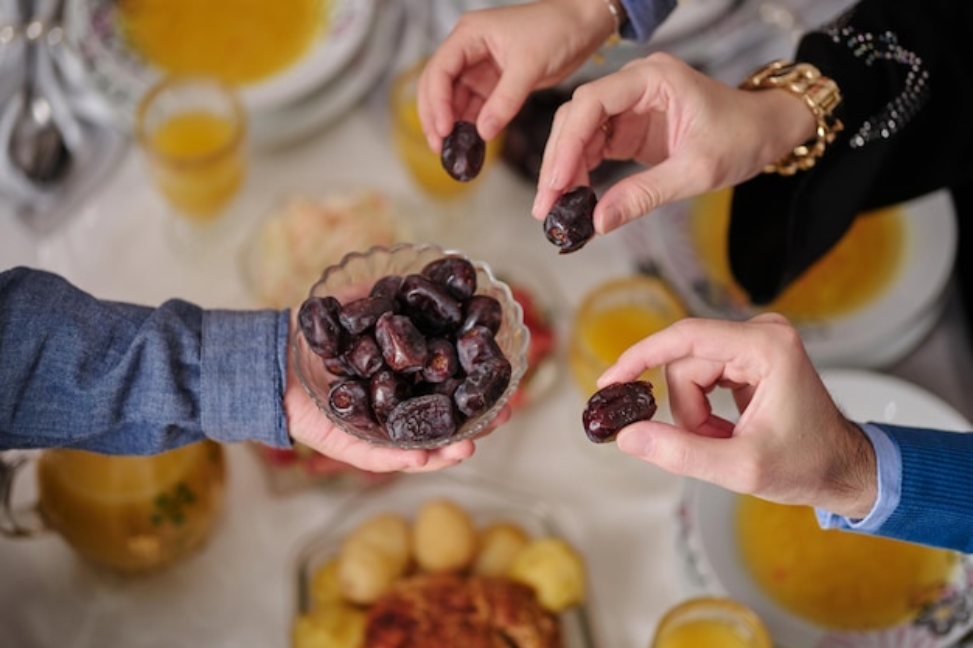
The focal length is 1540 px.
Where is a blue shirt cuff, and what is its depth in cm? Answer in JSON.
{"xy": [244, 376], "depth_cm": 89.9}
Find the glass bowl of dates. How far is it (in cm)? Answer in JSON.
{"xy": [411, 347], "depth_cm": 86.0}
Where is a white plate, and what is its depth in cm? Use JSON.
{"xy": [849, 328], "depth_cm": 110.7}
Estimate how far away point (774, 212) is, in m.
1.034
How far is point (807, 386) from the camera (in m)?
0.807
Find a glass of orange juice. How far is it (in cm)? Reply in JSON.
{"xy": [193, 148], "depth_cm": 115.5}
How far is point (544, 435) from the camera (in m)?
1.115
